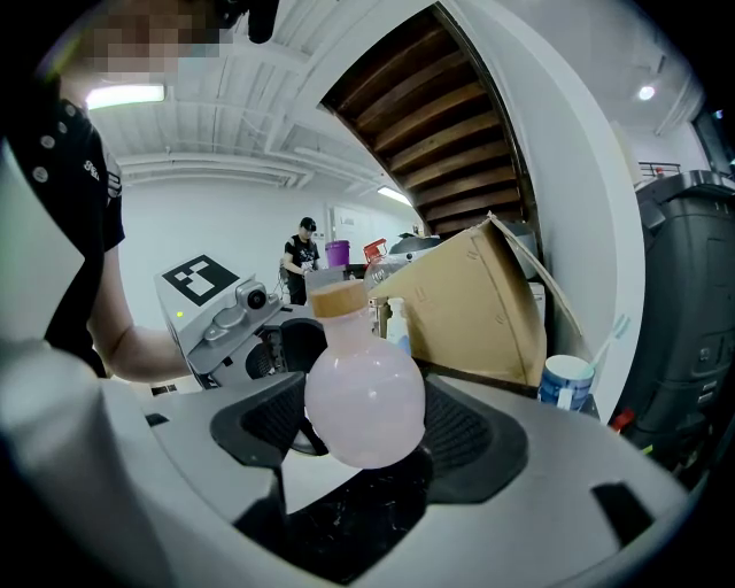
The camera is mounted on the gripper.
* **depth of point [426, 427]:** 7.5 centimetres.
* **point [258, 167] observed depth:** 172.4 centimetres.
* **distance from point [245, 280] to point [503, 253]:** 38.4 centimetres.
